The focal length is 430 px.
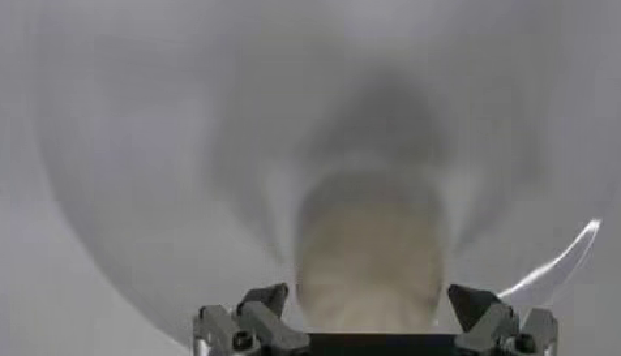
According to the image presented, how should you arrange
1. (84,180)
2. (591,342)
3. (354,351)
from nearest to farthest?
1. (354,351)
2. (84,180)
3. (591,342)

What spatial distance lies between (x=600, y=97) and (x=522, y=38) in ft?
0.187

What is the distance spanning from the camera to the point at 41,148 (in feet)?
0.730

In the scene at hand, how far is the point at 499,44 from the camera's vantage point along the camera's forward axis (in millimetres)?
235

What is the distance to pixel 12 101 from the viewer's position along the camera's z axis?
0.808 feet

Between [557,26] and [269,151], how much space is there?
17.7 centimetres

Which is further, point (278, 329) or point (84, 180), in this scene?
point (84, 180)

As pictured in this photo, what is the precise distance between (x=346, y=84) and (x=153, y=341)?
0.186m

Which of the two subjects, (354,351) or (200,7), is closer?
(354,351)

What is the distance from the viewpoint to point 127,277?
236 millimetres

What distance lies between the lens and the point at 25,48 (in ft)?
0.801

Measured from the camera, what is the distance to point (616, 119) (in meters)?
0.233

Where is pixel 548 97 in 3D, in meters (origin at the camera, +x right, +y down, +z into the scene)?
(0.138, -0.047, 0.236)

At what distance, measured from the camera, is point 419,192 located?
9.61 inches

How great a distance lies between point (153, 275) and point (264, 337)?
10.6 centimetres

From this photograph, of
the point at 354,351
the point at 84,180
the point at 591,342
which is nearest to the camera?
the point at 354,351

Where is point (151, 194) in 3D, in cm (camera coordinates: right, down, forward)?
(-8.5, 0.9, 23.8)

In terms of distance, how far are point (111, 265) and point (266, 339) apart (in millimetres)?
120

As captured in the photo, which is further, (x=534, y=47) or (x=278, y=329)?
(x=534, y=47)

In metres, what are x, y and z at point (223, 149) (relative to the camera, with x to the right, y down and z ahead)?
(-0.047, -0.016, 0.241)

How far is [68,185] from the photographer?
0.226 m

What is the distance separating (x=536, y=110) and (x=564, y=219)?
0.223 ft

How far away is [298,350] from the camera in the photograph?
0.474ft
